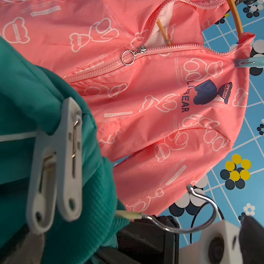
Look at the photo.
For this photo, is the surface at [191, 122] or the surface at [20, 92] closer to the camera? Format: JSON
=> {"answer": "surface at [20, 92]"}
Seen from the camera, which is farther off, the surface at [162, 68] or the surface at [87, 188]? Format: JSON
=> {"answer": "surface at [162, 68]"}
Is the surface at [30, 99] out past 0.2 meters from the camera? Format: JSON
=> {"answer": false}
the surface at [99, 113] or the surface at [37, 174] nearer to camera
Format: JSON
=> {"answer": "surface at [37, 174]"}
Please compute the straight-line distance between the surface at [191, 122] and the surface at [20, 92]. Report lengths in m. Format: JSON
=> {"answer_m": 0.295}
